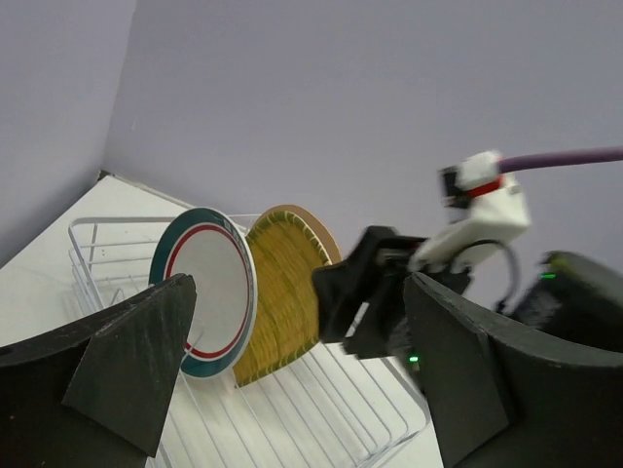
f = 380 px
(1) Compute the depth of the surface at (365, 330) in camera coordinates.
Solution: 25.3 centimetres
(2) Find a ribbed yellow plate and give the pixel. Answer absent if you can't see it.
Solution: (282, 292)
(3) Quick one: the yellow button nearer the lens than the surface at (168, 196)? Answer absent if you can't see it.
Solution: absent
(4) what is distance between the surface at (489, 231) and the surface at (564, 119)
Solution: 63.2 centimetres
